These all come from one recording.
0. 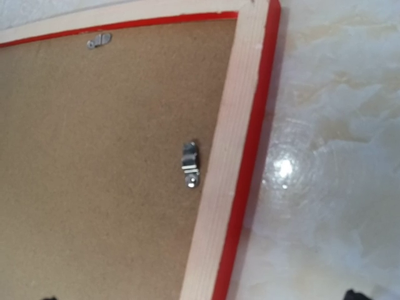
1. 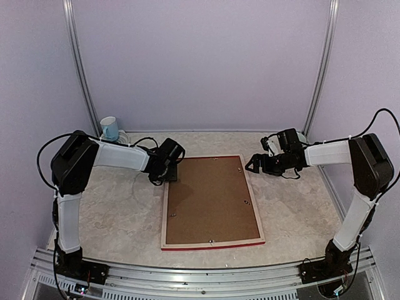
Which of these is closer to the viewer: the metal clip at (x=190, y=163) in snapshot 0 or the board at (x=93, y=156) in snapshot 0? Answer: The metal clip
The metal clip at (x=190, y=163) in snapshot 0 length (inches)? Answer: 0.9 in
